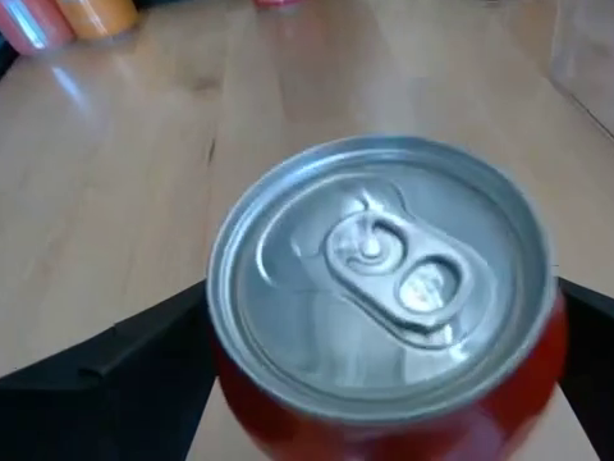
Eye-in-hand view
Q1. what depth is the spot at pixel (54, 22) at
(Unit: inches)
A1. 17.4 in.

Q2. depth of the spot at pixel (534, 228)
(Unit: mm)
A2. 77 mm.

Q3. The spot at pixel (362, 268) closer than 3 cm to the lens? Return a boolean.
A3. False

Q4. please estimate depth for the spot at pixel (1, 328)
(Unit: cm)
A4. 23.3 cm.

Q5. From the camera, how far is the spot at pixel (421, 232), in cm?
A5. 8.1 cm.

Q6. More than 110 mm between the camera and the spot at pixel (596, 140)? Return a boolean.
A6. True

